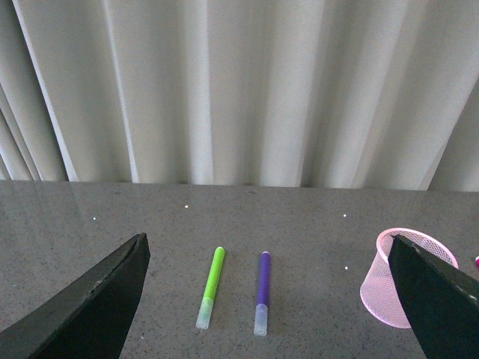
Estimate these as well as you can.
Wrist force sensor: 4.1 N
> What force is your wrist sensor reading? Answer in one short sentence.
My wrist force sensor reads 4.1 N.
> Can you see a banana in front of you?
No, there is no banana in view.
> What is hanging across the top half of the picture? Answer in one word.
Curtain
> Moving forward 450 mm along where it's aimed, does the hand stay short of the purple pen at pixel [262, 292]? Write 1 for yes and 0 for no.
0
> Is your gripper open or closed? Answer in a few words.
It is open.
